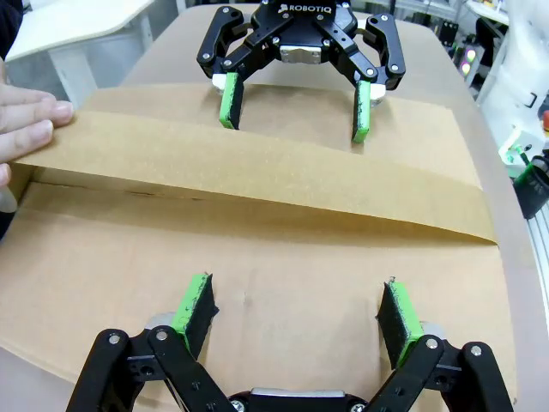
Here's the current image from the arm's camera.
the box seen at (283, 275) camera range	6.1 in.
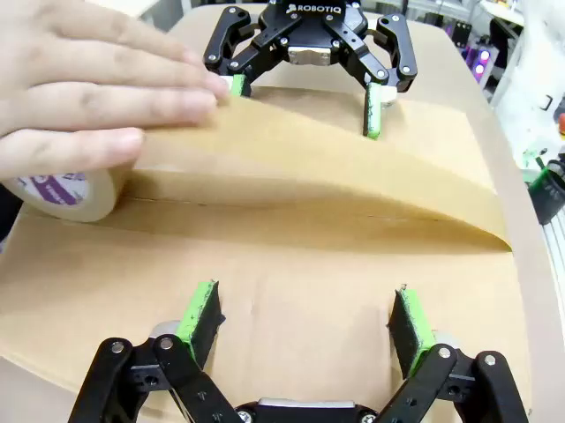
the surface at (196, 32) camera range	21.7 in.
